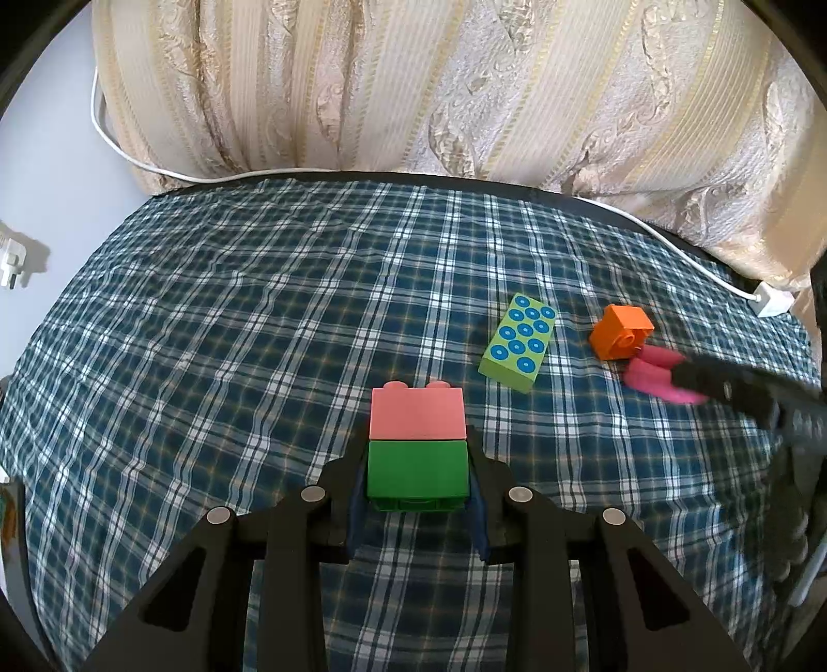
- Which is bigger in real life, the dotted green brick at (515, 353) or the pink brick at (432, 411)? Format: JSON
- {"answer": "dotted green brick"}
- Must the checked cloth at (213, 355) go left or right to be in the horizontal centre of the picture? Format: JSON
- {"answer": "right"}
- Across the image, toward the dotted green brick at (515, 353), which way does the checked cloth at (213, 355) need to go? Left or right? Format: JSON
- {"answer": "right"}
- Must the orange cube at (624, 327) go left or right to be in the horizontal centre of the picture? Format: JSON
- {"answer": "left"}
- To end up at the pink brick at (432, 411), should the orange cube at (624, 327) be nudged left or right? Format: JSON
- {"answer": "left"}
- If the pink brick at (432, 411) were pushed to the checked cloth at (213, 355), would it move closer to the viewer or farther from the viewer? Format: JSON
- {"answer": "farther"}
